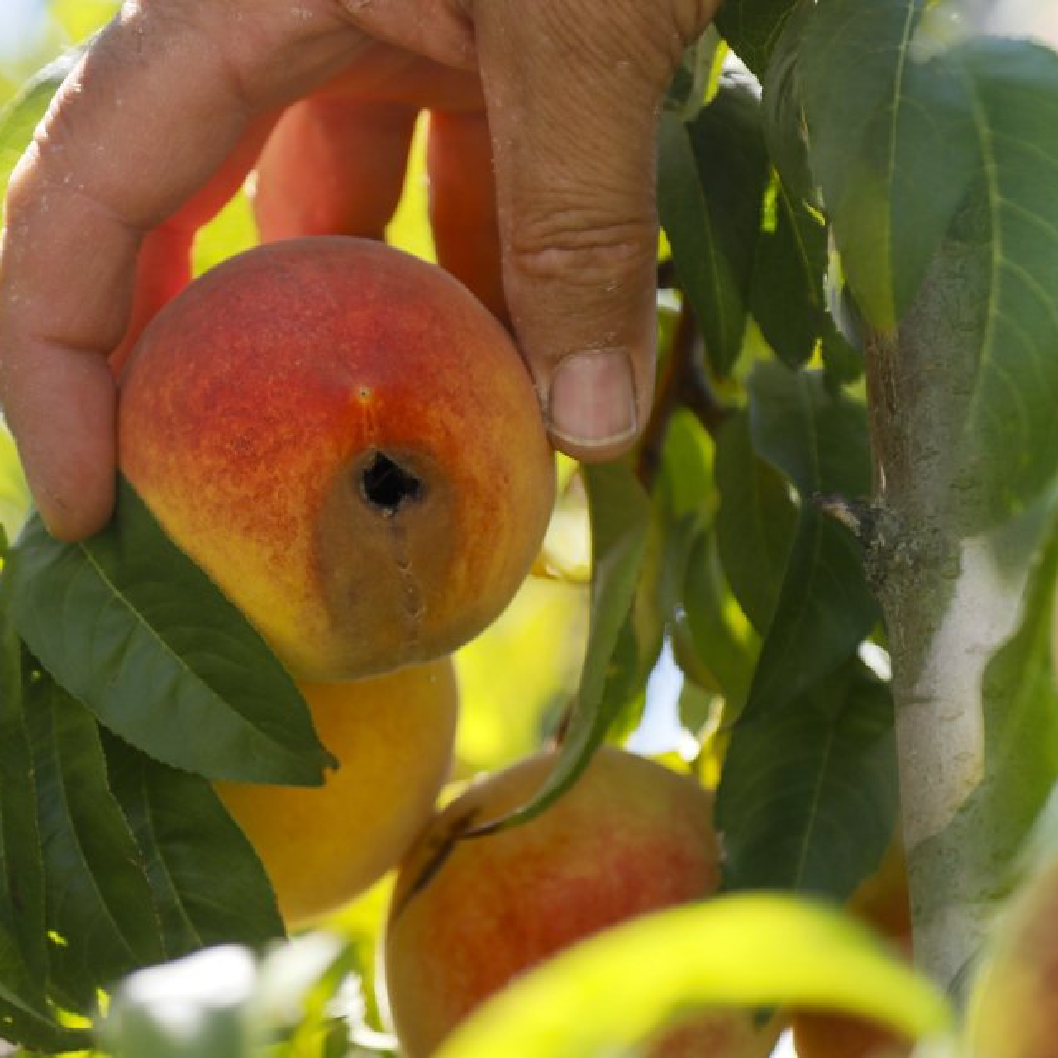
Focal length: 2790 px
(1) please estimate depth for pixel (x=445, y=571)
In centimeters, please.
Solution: 35.9 centimeters
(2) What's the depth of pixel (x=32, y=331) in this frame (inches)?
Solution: 14.3 inches
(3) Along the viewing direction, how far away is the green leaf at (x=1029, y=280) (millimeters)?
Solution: 338 millimeters
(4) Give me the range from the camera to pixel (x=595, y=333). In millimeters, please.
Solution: 371 millimeters
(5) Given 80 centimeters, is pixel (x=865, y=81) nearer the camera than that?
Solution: yes
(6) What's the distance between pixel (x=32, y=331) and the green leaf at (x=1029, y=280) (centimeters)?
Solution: 12.9 centimeters
